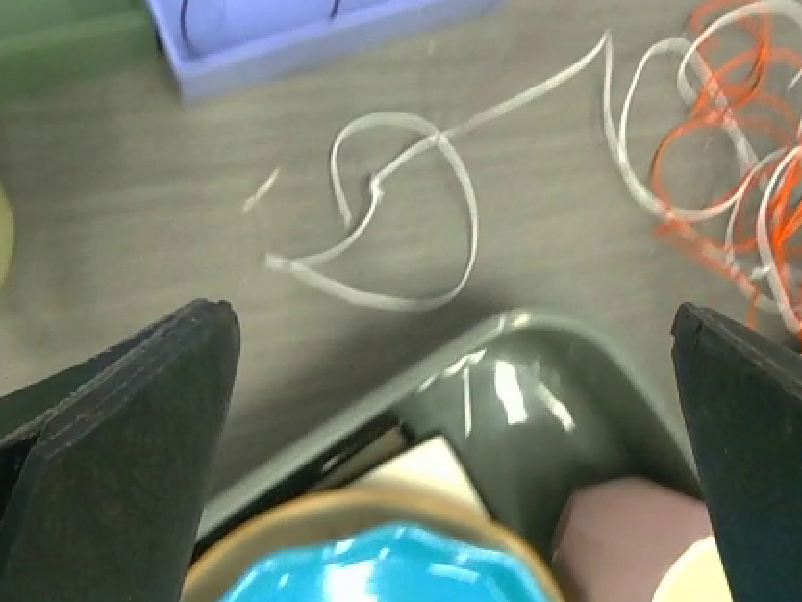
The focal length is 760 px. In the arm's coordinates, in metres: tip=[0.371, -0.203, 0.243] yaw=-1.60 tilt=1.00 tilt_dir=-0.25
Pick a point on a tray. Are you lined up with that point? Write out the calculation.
Tray: pixel (543, 410)
Where the gripper would land if it went straight down: (304, 304)
Offset right in the picture: about 0.124 m
Offset up in the picture: about -0.057 m
Picture right, in the arm's axes = (cos(yaw), sin(yaw)) = (cos(-1.60), sin(-1.60)) = (-0.029, -1.000)
Picture up, in the arm's axes = (-sin(yaw), cos(yaw)) = (1.000, -0.029)
Move = offset right * picture right + offset up * picture up = 0.124 * (-0.029, -1.000) + (-0.057) * (1.000, -0.029) = (-0.061, -0.122) m
New position = tip + move = (0.371, -0.203) + (-0.061, -0.122) = (0.310, -0.325) m
Length of the move = sqrt((-0.061)^2 + (-0.122)^2) = 0.136 m
Lined up (within 0.02 m)? 0.136 >= 0.02, so no
